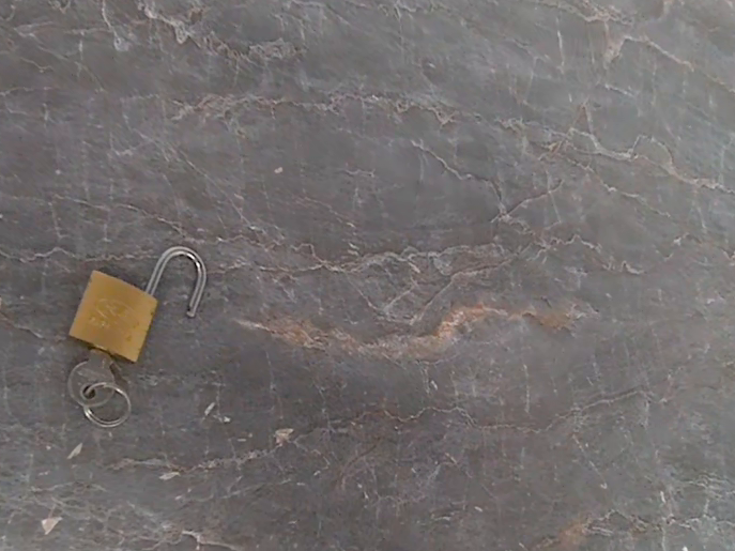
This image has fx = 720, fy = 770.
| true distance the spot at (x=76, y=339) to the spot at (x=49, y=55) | 10.4 cm |
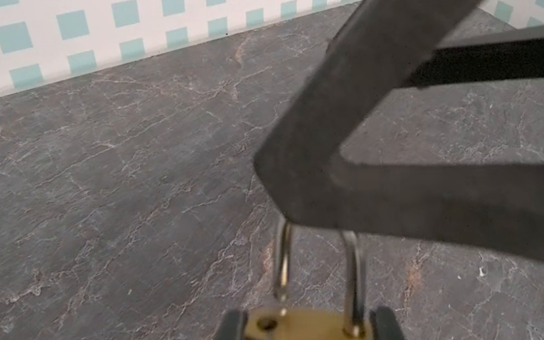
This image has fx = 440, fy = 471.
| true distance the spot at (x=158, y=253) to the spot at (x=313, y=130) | 31.3 cm |
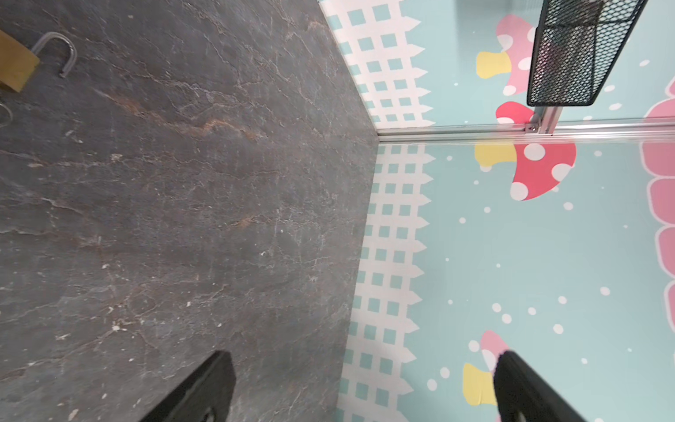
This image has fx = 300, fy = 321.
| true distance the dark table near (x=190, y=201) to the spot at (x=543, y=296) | 68.7 cm |
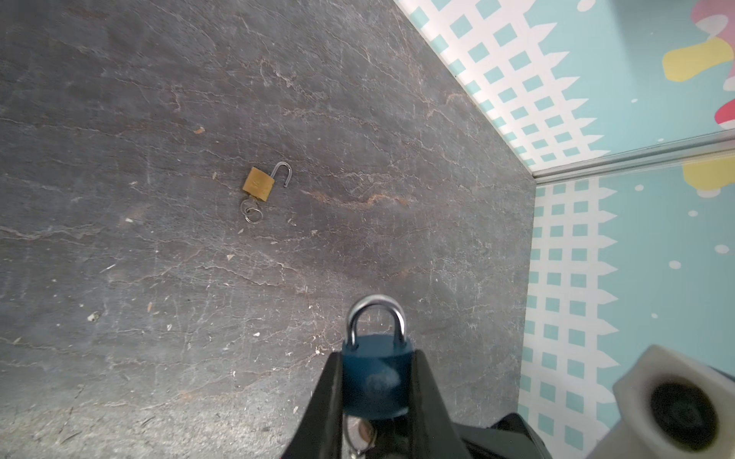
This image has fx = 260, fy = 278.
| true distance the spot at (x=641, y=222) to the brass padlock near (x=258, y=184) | 76.4 cm |
